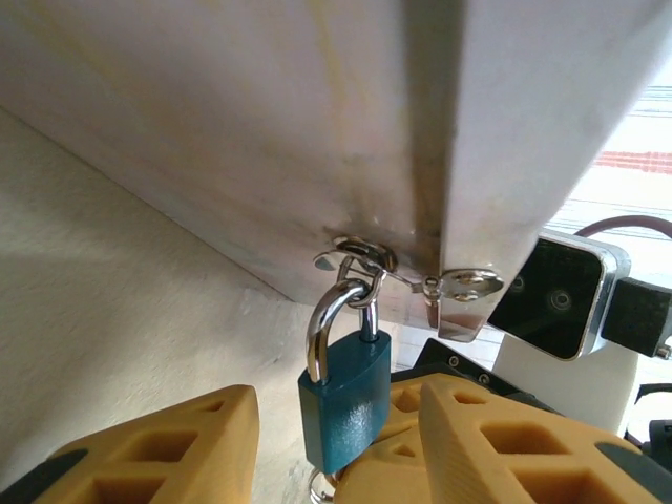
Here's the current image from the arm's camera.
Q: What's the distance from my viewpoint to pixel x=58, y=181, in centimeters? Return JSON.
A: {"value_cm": 7.7}
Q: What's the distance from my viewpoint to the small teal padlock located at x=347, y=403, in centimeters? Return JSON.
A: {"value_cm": 8.8}
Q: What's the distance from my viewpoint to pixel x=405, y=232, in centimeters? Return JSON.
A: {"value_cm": 7.6}
